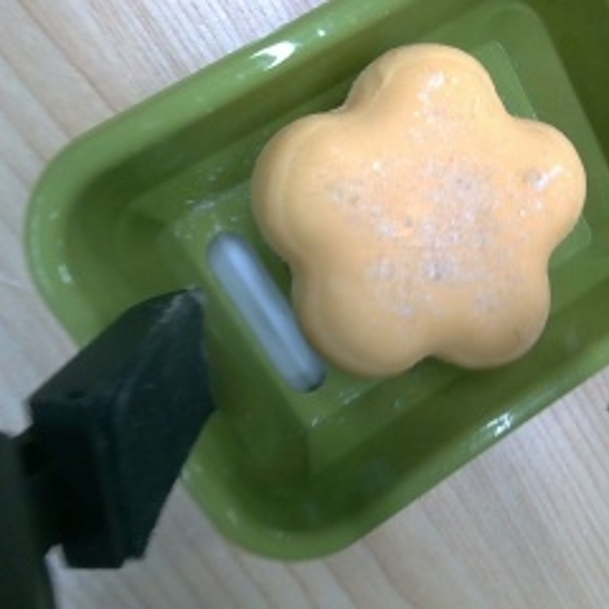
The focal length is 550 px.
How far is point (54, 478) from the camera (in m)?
0.061
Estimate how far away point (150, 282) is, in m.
0.108
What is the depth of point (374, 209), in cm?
7.5
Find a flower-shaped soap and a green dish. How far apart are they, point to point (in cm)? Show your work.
Flower-shaped soap: at (417, 189), depth ≈ 7.6 cm
Green dish: at (313, 463), depth ≈ 11.9 cm
Difference in the image plane ≈ 5.4 cm
Depth difference = 11.9 - 7.6 = 4.3 cm
Distance = sqrt(difference in the image plane^2 + depth difference^2) = sqrt(5.4^2 + 4.3^2) = 6.9 cm
